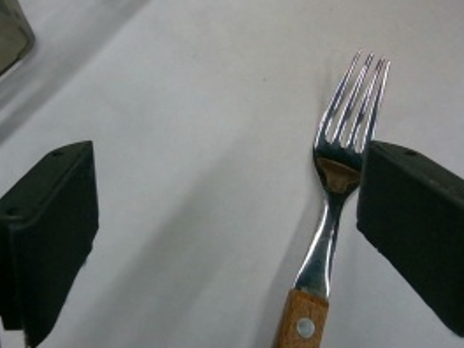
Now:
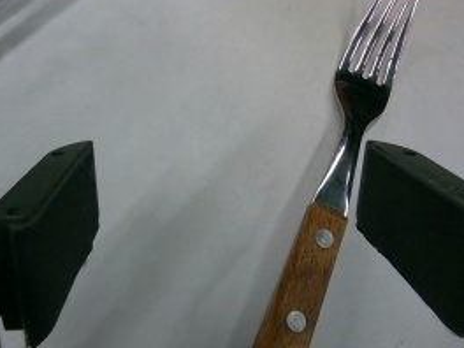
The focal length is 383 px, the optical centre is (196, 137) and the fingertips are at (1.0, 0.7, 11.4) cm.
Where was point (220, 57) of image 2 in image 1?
[199, 136]
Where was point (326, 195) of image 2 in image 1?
[306, 280]
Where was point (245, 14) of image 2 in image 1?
[222, 90]
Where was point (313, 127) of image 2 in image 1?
[293, 203]
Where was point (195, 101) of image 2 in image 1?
[177, 185]
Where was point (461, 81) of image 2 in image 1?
[439, 141]
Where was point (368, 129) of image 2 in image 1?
[347, 203]
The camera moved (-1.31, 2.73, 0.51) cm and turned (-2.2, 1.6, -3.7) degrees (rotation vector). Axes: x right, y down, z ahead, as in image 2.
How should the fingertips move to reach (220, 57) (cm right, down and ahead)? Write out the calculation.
In image 1: (199, 136)
Lens distortion: small
Without the rotation = (199, 136) rotated by (2.2, -1.6, 3.7) degrees = (189, 121)
Disparity in y = 121 - 57 = 64 px
Pixels from centre = 121 - 137 = -16 px
Depth = (focal length · move down - pixels from centre · move ahead) / disparity = (383 · 2.73 - (-16) · 0.51) / 64 = (1045.59 - (-8.16)) / 64 = 1053.75 / 64 = 16.5 cm
Right of the camera = (x - centre x) · depth / focal length = (220 - 196) · 16.5 / 383 = 1.0 cm
Down from the camera = (y - centre y) · depth / focal length = (57 - 137) · 16.5 / 383 = -3.4 cm
From the fingertips = (right, down, depth) - fingertips = (1.0, -3.4, 16.5) - (1.0, 0.7, 11.4) = (0.0, -4.1, 5.1) cm
Between the fingers? no
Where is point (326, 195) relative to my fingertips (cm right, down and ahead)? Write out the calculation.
In image 1: (306, 280)
Lens distortion: small
Without the rotation = (306, 280) rotated by (2.2, -1.6, 3.7) degrees = (284, 269)
Disparity in y = 269 - 195 = 74 px
Pixels from centre = 269 - 137 = 132 px
Depth = (focal length · move down - pixels from centre · move ahead) / disparity = (383 · 2.73 - 132 · 0.51) / 74 = (1045.59 - 67.32) / 74 = 978.27 / 74 = 13.2 cm
Right of the camera = (x - centre x) · depth / focal length = (326 - 196) · 13.2 / 383 = 4.5 cm
Down from the camera = (y - centre y) · depth / focal length = (195 - 137) · 13.2 / 383 = 2.0 cm
From the fingertips = (right, down, depth) - fingertips = (4.5, 2.0, 13.2) - (1.0, 0.7, 11.4) = (3.5, 1.3, 1.8) cm
Between the fingers? no
